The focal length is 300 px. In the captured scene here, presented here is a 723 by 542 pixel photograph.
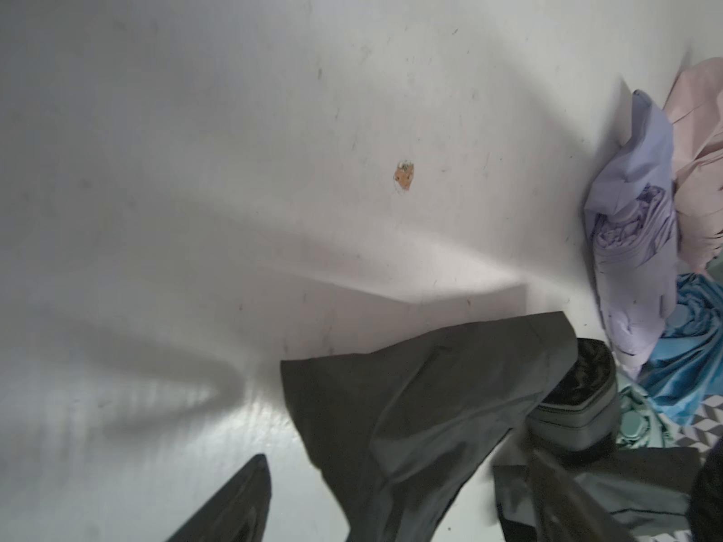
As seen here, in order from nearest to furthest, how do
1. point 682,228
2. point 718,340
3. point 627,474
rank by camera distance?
1. point 627,474
2. point 718,340
3. point 682,228

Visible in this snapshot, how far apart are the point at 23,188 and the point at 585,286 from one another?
308 mm

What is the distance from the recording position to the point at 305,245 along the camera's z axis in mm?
121

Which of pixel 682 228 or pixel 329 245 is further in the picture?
pixel 682 228

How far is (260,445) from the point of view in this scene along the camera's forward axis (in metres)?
0.124

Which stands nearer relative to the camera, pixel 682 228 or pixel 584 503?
pixel 584 503

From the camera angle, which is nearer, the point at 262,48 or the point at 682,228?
the point at 262,48

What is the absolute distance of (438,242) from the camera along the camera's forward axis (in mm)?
152

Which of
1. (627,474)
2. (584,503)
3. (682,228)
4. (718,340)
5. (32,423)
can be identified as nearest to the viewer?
(584,503)

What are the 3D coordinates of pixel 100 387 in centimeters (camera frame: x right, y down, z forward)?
(-8.0, 3.4, 9.8)

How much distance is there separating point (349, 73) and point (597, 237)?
20.2cm

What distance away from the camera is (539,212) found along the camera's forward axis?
18.8cm

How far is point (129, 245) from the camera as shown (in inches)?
3.79

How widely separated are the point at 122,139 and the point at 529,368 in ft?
0.574

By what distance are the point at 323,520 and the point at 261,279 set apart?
0.119 metres

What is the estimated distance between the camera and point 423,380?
0.120m

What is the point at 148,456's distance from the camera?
4.21 inches

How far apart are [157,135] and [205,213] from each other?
23mm

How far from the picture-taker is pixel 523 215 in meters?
0.180

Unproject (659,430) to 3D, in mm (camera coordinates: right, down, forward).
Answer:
(293, 146, 267)

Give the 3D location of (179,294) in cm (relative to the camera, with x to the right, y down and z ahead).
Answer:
(-5.9, 0.8, 10.4)

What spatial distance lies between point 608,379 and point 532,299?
61mm

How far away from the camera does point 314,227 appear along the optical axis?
122 mm
